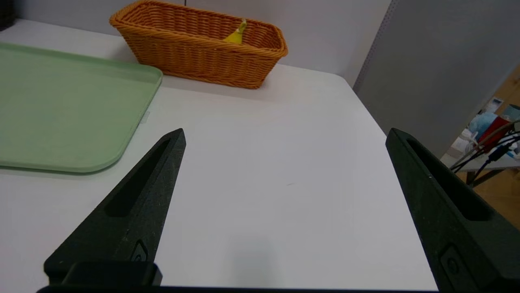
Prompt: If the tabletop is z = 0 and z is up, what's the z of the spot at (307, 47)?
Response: Roughly 3.9 centimetres

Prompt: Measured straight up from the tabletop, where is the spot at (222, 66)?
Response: Roughly 3.5 centimetres

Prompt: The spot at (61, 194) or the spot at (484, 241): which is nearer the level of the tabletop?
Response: The spot at (61, 194)

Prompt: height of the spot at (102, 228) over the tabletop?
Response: Roughly 15.7 centimetres

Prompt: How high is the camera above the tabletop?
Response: Roughly 22.3 centimetres

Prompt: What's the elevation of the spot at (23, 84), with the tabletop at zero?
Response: Roughly 0.0 centimetres

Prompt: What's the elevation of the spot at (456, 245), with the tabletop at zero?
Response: Roughly 16.9 centimetres

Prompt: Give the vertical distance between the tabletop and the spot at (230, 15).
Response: Roughly 8.0 centimetres

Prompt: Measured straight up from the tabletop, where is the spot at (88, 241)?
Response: Roughly 15.7 centimetres

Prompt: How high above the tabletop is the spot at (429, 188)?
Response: Roughly 17.1 centimetres

